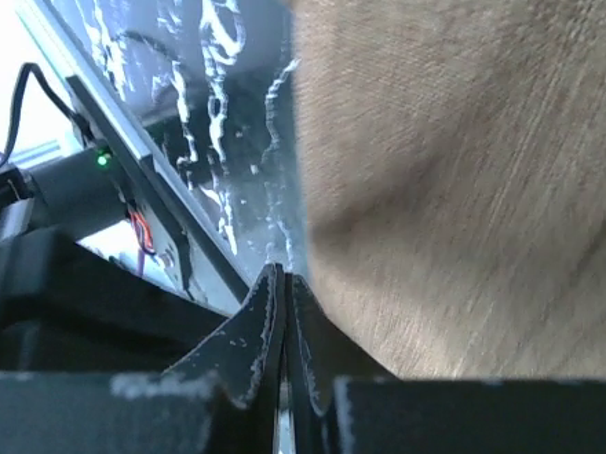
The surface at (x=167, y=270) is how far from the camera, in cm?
42.6 centimeters
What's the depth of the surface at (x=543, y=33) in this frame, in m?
0.075 meters
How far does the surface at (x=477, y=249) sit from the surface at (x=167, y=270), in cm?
34.8 centimeters
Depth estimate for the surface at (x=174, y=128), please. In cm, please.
28.5 centimeters
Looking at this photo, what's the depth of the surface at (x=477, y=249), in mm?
110 millimeters
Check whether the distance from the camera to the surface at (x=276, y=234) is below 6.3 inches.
no
